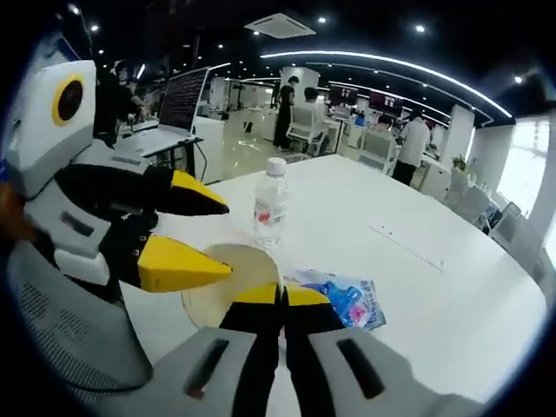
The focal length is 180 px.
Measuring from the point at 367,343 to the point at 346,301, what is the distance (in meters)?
0.210

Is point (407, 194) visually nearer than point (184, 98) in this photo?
No

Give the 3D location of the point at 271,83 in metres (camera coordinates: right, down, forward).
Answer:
(-0.326, -3.986, 5.065)

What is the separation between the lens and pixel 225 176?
246.6cm

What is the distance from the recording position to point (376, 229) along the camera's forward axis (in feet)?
1.549

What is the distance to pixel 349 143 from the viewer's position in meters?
4.664

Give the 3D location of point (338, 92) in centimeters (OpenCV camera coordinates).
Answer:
(113.4, -225.3, 303.8)

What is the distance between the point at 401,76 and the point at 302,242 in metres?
5.620

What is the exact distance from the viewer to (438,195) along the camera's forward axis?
83.38 inches

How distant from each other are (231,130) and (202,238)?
17.117 feet

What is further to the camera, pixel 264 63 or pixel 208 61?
pixel 264 63

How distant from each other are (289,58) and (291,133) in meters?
3.762

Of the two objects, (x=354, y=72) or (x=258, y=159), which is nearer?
(x=258, y=159)

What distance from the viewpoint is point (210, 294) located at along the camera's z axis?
0.120 m

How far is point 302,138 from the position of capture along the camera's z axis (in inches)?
111.68

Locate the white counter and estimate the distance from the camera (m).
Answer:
(417, 295), 0.278 m

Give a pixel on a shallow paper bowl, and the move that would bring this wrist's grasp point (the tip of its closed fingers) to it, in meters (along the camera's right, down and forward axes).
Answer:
(233, 282), offset (-0.049, 0.005, 0.004)

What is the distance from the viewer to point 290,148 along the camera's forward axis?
12.053 feet

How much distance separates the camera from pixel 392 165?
7.369 feet

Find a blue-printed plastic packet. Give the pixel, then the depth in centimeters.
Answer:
[340, 297], 24.0 centimeters
